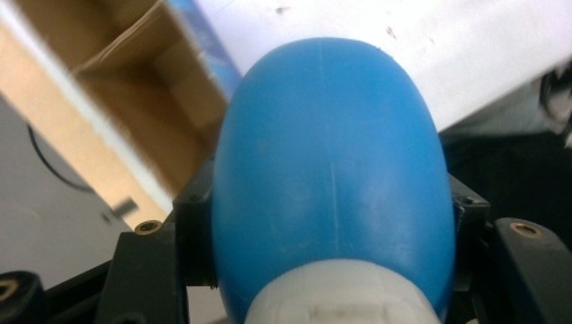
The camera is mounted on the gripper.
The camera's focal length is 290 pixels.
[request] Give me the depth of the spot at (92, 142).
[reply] around 44.0 centimetres
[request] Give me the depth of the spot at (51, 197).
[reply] around 122.8 centimetres
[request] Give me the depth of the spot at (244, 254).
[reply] around 6.6 centimetres
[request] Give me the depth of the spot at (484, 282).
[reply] around 7.3 centimetres
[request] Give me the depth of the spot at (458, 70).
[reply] around 39.9 centimetres
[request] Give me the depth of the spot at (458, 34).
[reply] around 38.3 centimetres
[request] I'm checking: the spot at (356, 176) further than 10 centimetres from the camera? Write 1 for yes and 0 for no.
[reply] 0
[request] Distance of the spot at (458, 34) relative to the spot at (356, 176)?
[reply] around 41.9 centimetres
